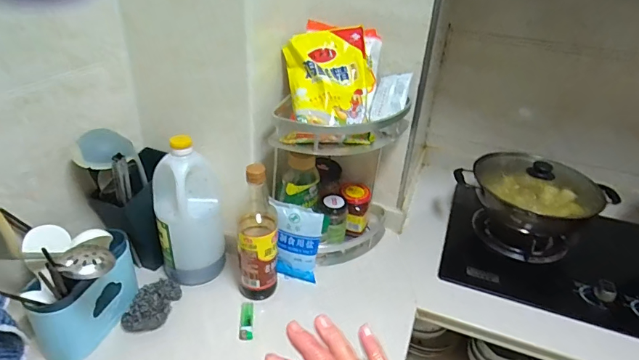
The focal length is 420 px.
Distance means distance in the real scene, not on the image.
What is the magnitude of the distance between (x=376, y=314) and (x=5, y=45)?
74.6cm

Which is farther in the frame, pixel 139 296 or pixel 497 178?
pixel 497 178

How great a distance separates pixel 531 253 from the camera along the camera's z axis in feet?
3.15

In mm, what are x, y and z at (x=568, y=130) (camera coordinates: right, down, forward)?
(712, -142, 1202)

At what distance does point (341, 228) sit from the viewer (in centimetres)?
91.1

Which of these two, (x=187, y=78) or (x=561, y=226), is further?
(x=561, y=226)

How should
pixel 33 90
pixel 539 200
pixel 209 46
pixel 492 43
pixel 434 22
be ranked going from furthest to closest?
1. pixel 492 43
2. pixel 539 200
3. pixel 434 22
4. pixel 209 46
5. pixel 33 90

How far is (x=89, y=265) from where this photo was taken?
0.57 metres

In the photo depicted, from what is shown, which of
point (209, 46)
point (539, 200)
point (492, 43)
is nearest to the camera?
point (209, 46)

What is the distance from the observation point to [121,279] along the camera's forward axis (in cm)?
73.7

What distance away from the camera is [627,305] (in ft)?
2.75

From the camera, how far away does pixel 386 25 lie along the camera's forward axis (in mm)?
806

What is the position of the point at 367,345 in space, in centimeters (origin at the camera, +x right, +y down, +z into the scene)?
(3.6, 12.6, 31.9)

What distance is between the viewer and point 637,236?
105.0cm

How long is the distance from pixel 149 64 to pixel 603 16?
101.4 cm

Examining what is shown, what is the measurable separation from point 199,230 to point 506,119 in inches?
36.97

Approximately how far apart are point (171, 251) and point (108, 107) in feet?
0.93

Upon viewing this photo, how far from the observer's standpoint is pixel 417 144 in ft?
4.29

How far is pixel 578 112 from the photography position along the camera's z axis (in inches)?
45.93

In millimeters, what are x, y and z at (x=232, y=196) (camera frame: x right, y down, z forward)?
(-173, 33, 836)

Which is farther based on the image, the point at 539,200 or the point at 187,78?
the point at 539,200

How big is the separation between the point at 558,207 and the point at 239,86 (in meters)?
0.75

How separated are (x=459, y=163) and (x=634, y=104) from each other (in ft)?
1.53
